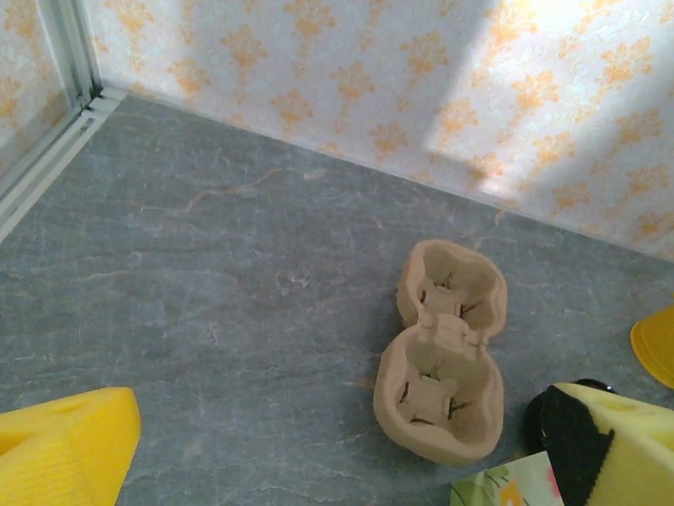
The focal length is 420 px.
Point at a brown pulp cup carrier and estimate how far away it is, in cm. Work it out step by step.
Position in the image: (438, 389)
Opposite edges: (436, 460), (443, 240)
Apparent span = √((443 - 436)² + (460 - 240)²) = 220 px
True span ≈ 21.4 cm
Depth = focal length · true span / apparent span = 420 · 21.4 / 220 = 40.9 cm
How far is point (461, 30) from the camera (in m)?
0.460
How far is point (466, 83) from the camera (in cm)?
50.7
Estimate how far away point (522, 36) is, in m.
0.455
